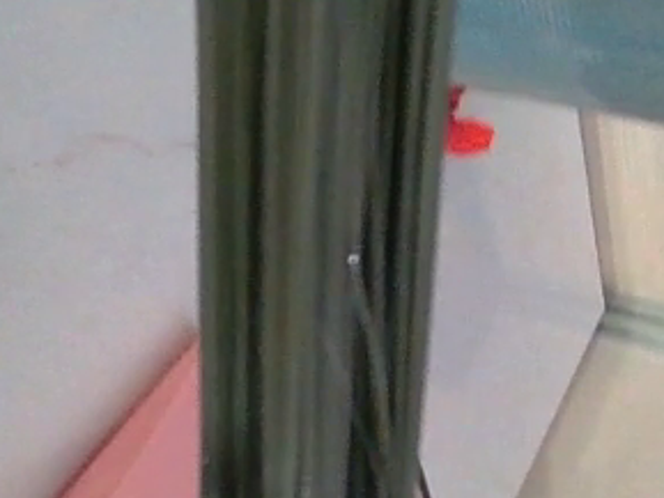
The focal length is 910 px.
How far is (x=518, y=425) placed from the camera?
0.713 metres

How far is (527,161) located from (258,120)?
57.7cm

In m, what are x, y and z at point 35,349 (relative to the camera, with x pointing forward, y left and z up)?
(0.289, 0.097, -0.033)

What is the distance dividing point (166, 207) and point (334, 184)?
11.07 inches

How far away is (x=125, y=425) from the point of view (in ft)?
1.080

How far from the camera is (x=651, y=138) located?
2.313ft

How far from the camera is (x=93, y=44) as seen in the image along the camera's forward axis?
0.289 metres

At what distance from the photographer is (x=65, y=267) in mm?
294

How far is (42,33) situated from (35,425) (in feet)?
0.413

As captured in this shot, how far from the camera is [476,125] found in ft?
1.560

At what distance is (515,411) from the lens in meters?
0.701

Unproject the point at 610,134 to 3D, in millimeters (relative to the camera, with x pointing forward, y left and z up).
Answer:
(719, -212, 86)

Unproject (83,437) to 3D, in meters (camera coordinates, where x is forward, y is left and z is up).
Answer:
(0.315, 0.089, -0.067)

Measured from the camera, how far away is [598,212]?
78.3 cm

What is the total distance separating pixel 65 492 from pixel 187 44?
16.5 centimetres

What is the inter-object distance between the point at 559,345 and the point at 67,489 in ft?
1.737

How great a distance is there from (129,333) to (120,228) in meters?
0.040

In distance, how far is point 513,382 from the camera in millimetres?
682
